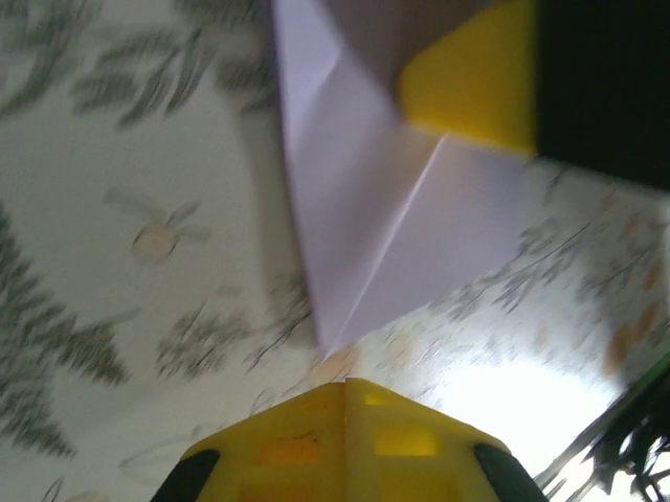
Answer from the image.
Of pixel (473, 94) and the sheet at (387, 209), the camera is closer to pixel (473, 94).
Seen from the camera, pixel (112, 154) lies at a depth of 3.1 inches.
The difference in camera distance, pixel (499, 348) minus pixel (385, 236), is 2.3 inches.
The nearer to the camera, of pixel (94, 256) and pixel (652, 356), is pixel (94, 256).
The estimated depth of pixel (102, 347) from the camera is 3.5 inches.
